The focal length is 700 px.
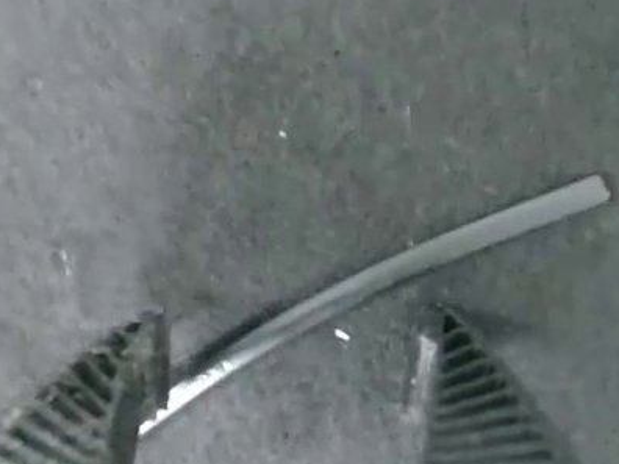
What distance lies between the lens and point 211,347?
0.121 m

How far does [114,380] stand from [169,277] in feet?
0.071

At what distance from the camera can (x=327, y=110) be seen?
0.111 meters

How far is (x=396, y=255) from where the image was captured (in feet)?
0.378

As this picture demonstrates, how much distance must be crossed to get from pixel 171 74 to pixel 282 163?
0.074ft

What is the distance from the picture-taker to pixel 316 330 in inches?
4.68

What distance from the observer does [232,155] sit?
4.47 inches

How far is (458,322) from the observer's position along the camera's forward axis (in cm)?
11.2

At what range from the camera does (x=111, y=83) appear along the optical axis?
0.112 meters

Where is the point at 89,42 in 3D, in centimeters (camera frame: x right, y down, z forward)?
(-3.5, -3.0, 11.1)

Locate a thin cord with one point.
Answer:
(407, 267)

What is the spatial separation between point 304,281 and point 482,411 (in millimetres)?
35

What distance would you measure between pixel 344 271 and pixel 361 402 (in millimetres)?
23

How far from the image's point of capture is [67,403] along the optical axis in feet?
0.319

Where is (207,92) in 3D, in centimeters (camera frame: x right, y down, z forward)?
(-1.6, -2.2, 11.2)
